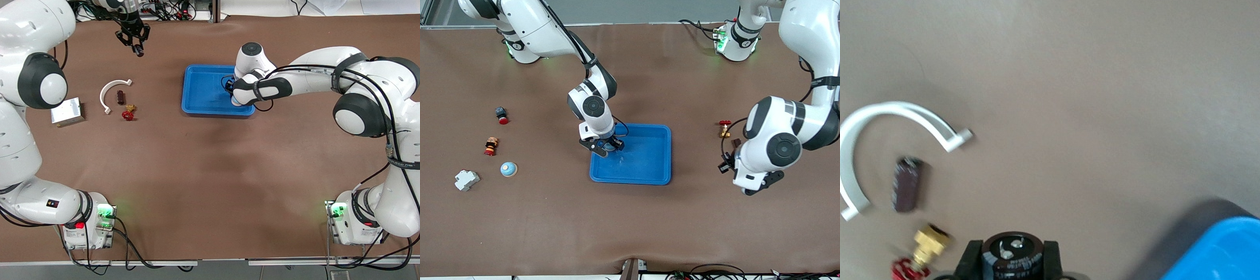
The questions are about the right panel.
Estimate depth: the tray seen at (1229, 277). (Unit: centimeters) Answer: 34.8 centimeters
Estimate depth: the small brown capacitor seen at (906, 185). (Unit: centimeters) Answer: 35.3 centimeters
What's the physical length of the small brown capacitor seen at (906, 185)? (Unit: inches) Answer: 2.6 inches
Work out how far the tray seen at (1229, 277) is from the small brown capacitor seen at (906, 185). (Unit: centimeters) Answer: 38.2 centimeters
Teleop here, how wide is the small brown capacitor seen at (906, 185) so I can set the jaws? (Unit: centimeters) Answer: 3.1 centimeters
